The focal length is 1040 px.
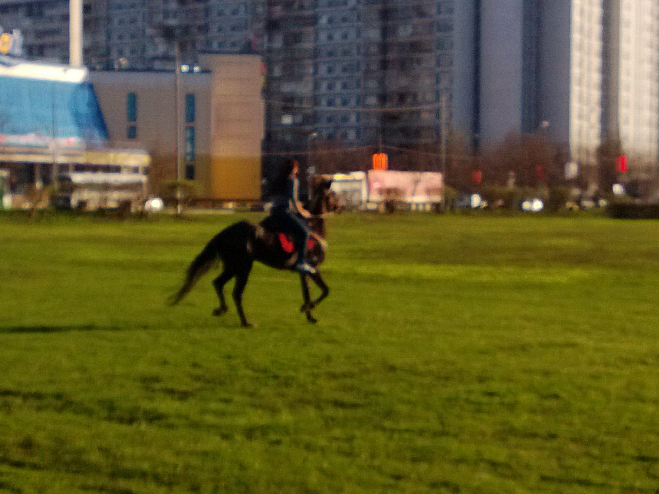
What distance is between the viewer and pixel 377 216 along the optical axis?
7077 centimetres

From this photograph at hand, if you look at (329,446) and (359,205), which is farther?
(359,205)

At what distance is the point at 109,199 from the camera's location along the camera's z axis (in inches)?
2798

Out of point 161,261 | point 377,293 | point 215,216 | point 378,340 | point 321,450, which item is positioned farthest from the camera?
point 215,216

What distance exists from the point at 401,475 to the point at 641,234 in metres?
39.0

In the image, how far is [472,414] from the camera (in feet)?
25.5

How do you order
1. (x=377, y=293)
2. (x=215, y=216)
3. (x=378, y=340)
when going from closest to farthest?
(x=378, y=340), (x=377, y=293), (x=215, y=216)

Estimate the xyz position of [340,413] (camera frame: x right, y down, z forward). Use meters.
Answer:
(0.09, 1.24, 7.82)

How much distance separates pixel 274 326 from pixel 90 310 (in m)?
3.04

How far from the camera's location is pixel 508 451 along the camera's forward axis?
21.8ft

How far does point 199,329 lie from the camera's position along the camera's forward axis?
1280 cm

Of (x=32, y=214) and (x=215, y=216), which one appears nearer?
(x=32, y=214)

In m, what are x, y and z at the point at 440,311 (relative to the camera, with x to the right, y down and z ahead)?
(1.60, 0.93, 15.05)

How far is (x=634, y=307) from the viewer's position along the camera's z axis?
1594 centimetres

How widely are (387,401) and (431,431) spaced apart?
1.11 metres

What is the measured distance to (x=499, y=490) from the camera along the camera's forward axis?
573cm

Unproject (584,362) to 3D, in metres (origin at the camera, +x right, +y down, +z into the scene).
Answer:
(2.55, 1.15, 10.36)

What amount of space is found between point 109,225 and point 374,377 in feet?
138

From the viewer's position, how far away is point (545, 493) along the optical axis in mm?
5688

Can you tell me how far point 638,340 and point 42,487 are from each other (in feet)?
27.0

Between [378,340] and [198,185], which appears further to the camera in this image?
[198,185]

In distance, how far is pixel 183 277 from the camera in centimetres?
1822

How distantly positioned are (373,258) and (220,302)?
14.1 meters
